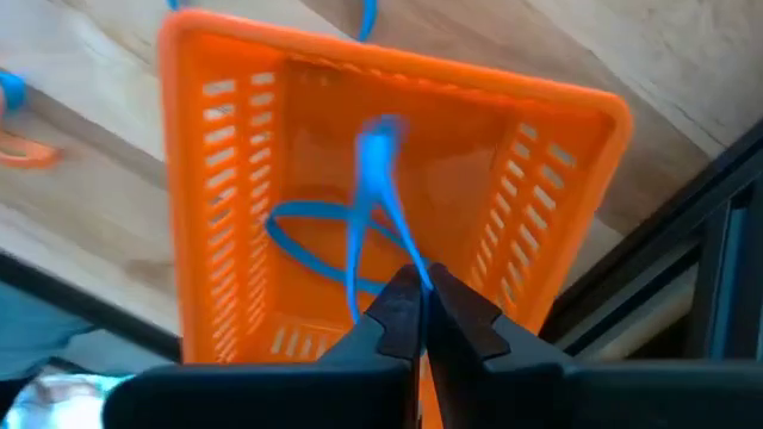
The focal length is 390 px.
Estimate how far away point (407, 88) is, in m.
0.141
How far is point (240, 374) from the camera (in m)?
0.034
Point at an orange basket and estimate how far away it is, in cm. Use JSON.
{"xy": [277, 89], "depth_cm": 14.1}
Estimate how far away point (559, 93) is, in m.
0.087
